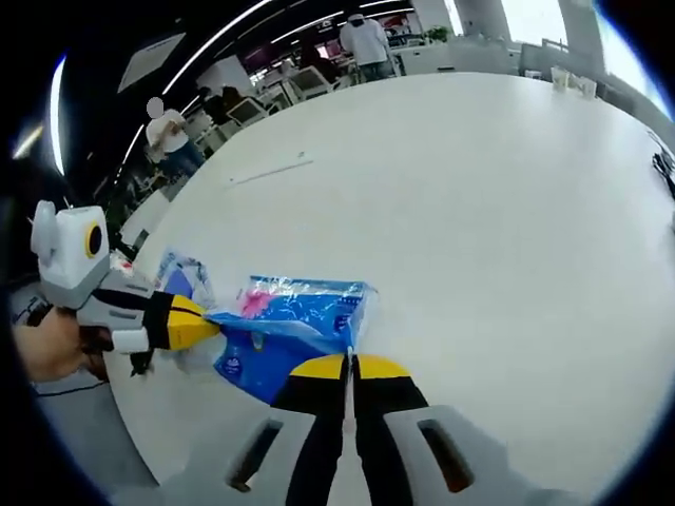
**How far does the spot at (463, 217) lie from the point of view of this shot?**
18.0 centimeters.

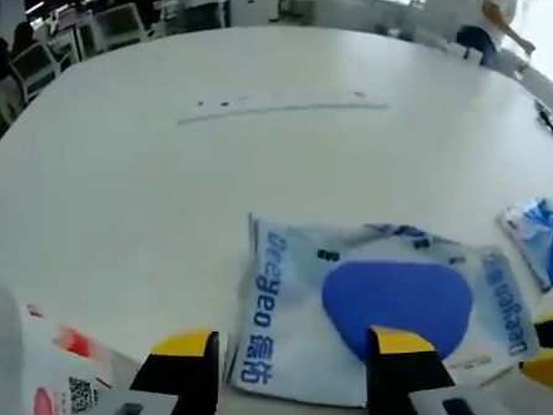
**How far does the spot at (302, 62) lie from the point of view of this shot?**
44.7 centimeters.

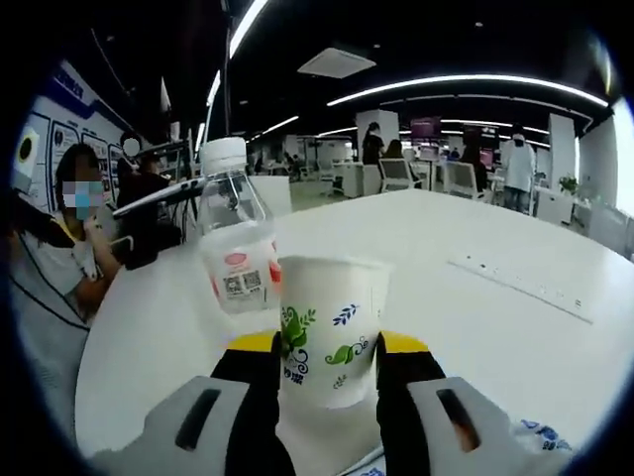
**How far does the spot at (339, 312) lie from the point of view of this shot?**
9.0 centimeters.

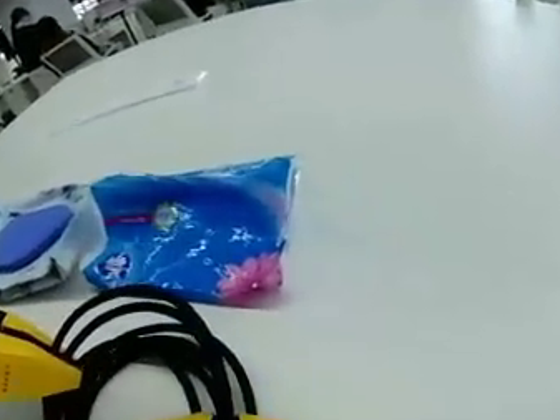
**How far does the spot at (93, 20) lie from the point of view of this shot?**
293.4 centimeters.

